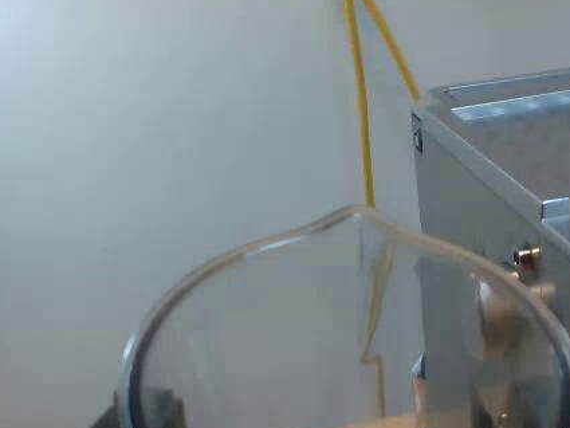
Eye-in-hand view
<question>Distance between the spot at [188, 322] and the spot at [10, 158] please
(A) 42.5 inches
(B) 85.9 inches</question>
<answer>A</answer>
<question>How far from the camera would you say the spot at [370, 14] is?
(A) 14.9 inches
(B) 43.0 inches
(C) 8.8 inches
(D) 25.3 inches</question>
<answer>B</answer>
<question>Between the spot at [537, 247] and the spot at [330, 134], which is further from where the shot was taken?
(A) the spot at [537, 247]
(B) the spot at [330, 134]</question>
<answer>B</answer>
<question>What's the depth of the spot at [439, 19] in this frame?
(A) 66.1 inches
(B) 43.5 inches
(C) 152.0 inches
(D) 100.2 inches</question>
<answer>B</answer>
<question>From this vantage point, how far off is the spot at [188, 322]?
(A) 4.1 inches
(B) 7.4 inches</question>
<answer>A</answer>
